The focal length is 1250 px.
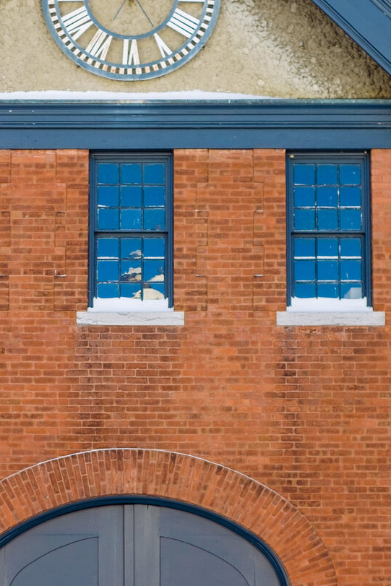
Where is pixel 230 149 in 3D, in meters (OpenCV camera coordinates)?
(0.31, -1.31, 11.64)

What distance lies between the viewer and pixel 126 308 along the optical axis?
1138 centimetres

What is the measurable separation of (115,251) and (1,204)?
3.70 feet

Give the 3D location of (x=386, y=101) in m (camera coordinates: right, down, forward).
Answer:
(1.73, -1.73, 11.71)

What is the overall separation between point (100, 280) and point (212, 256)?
1.05 m

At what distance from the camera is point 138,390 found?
1116 cm

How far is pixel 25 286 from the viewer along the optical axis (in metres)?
11.3

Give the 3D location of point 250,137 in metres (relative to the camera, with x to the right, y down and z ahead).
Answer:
(0.50, -1.41, 11.66)

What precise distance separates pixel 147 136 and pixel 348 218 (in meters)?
2.00

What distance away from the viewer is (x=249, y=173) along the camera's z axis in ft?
38.1

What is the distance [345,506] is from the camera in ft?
36.3

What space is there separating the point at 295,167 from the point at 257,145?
433mm

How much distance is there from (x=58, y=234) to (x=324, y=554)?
374cm

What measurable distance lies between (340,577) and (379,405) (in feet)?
5.17

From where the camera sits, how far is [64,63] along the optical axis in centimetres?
1168

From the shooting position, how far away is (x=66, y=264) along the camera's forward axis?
11.4m

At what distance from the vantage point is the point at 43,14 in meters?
11.7

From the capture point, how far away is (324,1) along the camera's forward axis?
1126 centimetres
